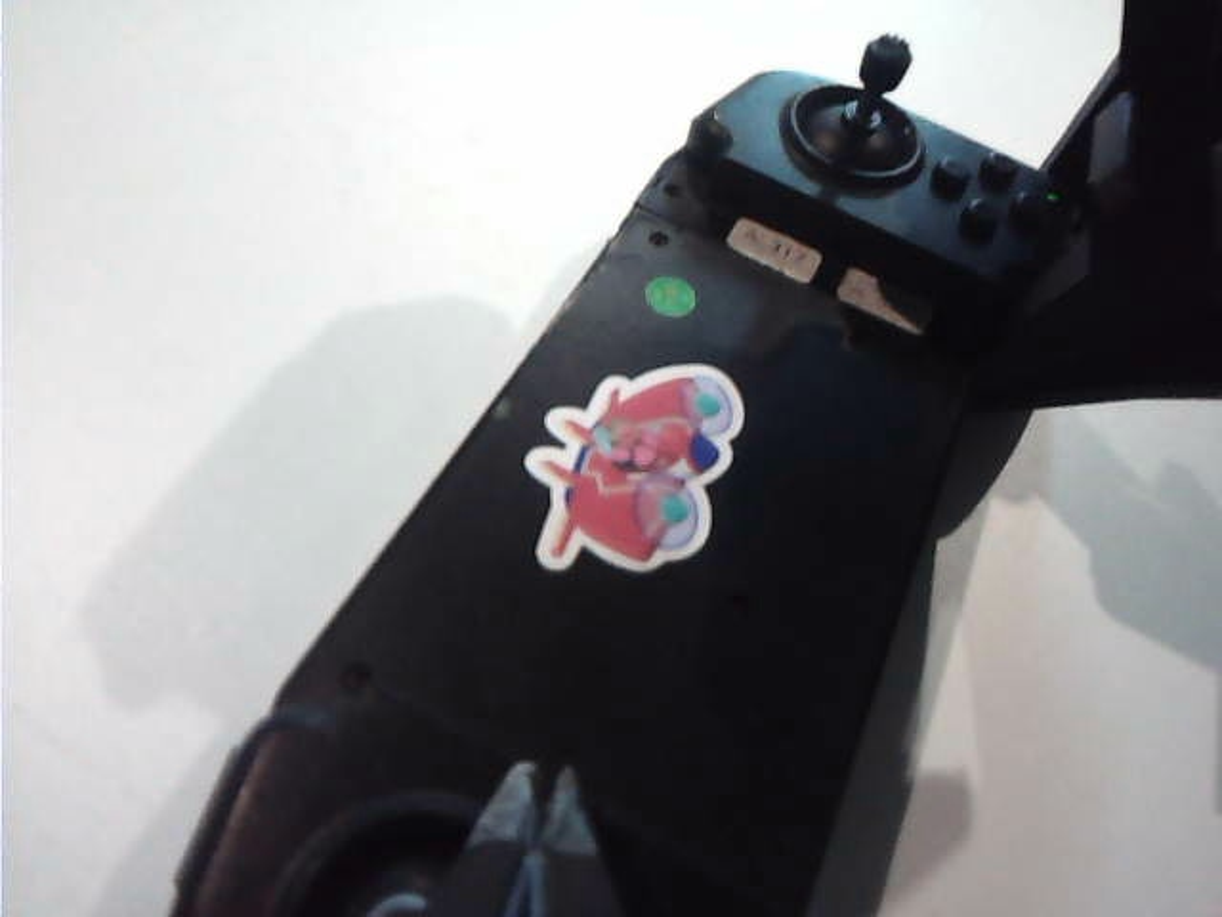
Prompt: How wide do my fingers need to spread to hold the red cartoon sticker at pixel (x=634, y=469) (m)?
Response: 0.035 meters

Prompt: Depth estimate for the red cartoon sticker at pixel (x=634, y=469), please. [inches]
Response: 5.9 inches

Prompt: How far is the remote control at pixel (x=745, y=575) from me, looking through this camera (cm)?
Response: 14.2 centimeters

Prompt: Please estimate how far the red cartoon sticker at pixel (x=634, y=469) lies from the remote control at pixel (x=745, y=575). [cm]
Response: 2.6 centimeters

